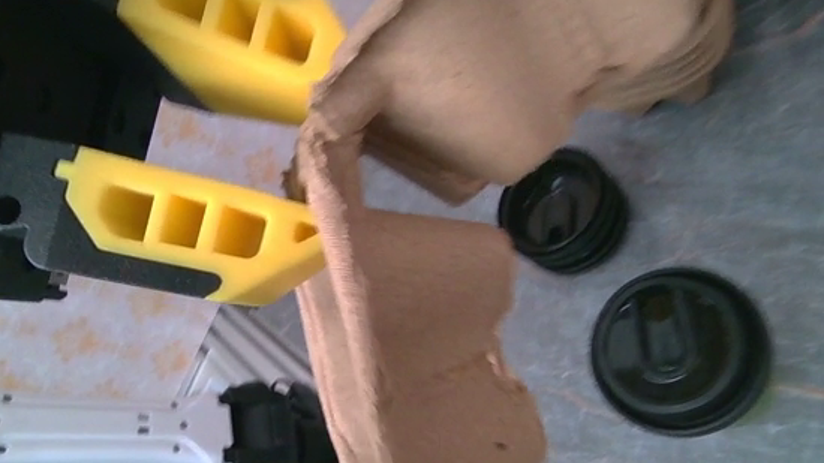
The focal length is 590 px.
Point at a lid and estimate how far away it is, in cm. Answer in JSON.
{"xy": [680, 340], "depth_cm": 29.2}
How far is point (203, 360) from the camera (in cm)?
79.8
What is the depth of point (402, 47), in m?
0.109
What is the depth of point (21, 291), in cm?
14.4
